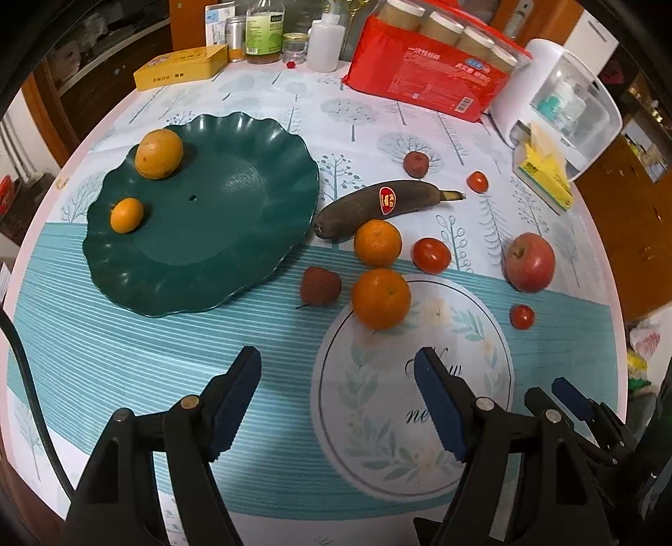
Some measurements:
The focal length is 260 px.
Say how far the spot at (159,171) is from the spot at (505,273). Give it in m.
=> My estimate is 0.392 m.
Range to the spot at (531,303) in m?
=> Roughly 0.249 m from the viewpoint.
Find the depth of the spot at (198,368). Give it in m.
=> About 0.166 m from the camera.
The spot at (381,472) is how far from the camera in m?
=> I'd estimate 0.160 m.
